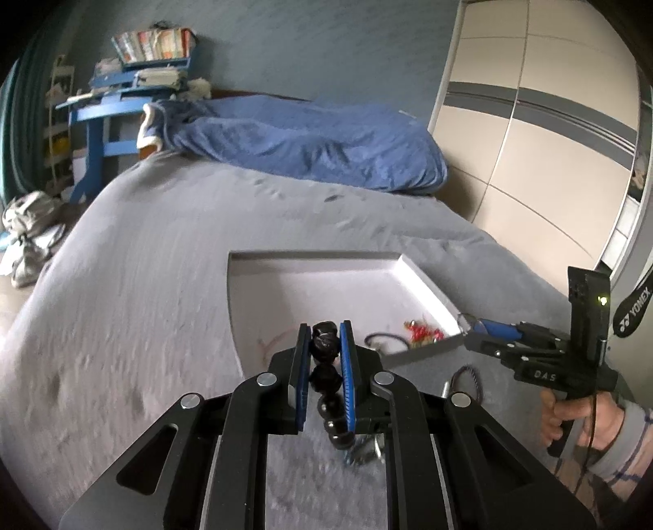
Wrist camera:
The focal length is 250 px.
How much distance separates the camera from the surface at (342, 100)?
Roughly 1541 millimetres.
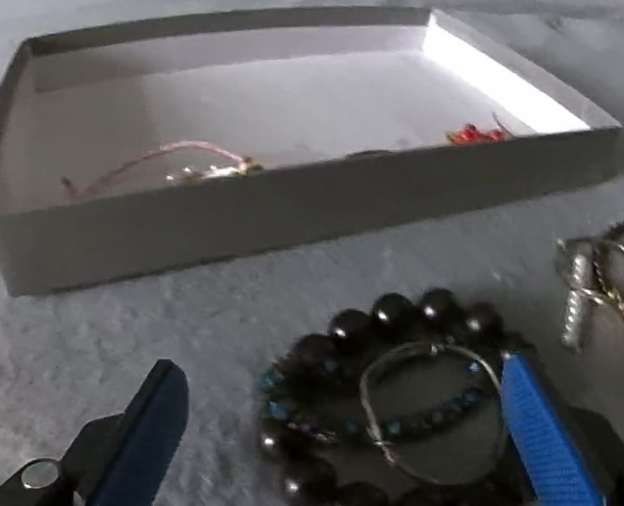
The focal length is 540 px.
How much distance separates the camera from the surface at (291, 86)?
Roughly 316 millimetres.
